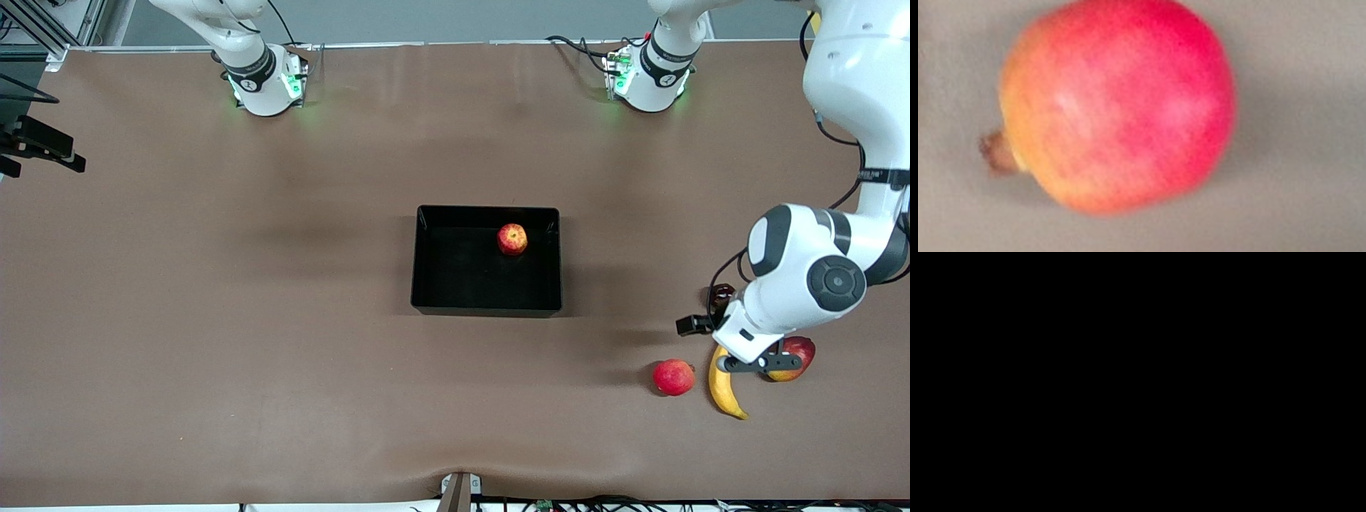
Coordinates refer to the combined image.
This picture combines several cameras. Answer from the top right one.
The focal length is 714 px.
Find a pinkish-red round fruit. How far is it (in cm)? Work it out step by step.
Pixel: (1111, 98)
Edge pixels: (1003, 69), (1231, 135)
Apparent size = √((1231 - 1003)² + (135 - 69)²) = 237 px
True size ≈ 7.5 cm
Distance from the camera = focal length · true size / apparent size = 714 · 7.5 / 237 = 22.6 cm
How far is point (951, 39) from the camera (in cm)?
27.8
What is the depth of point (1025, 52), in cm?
22.1
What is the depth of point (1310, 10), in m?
0.27
